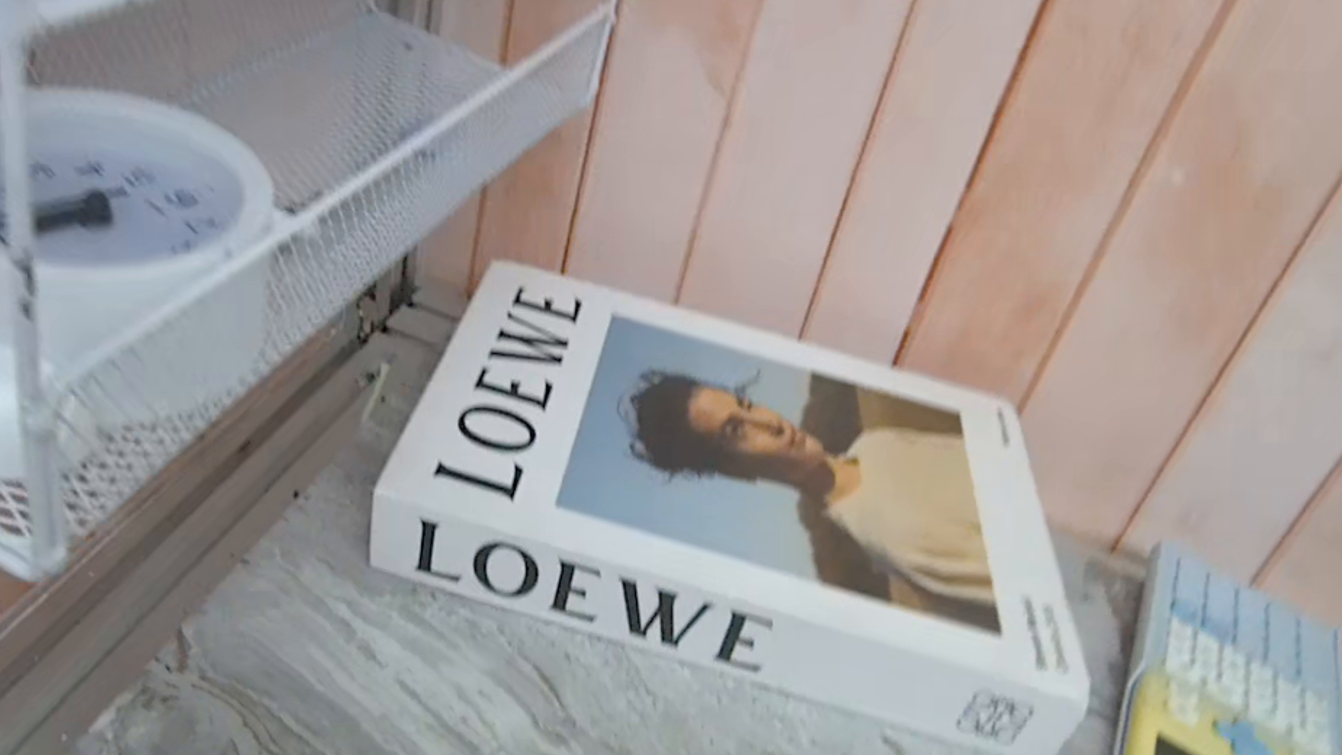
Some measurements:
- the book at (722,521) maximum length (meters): 0.259
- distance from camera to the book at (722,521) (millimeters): 367
